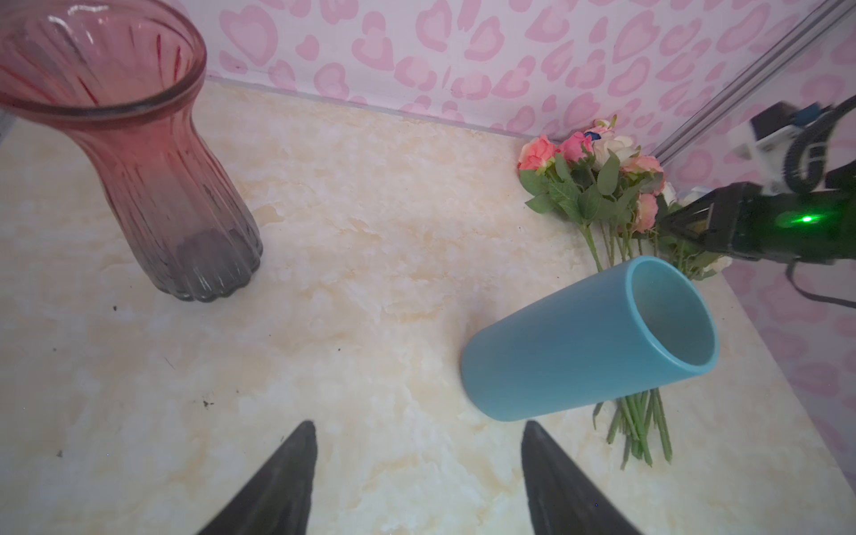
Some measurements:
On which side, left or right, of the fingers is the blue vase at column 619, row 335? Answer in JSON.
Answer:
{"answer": "right"}
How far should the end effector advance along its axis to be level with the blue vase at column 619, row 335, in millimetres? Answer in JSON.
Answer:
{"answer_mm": 81}
